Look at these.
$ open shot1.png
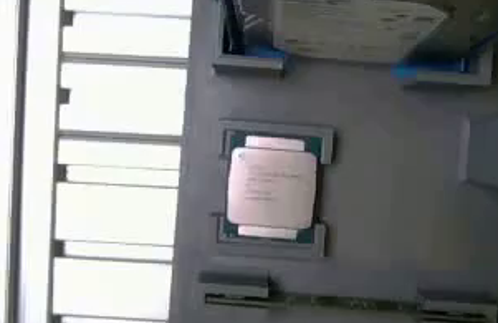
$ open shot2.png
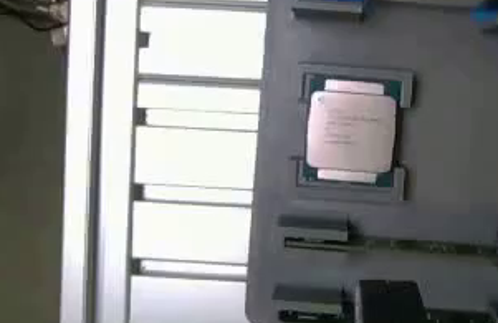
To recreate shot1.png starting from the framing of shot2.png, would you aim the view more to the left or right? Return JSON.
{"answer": "right"}
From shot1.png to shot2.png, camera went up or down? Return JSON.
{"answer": "down"}
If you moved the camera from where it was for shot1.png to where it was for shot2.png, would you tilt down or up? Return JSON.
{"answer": "down"}
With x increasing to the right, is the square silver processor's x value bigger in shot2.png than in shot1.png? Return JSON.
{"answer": "yes"}
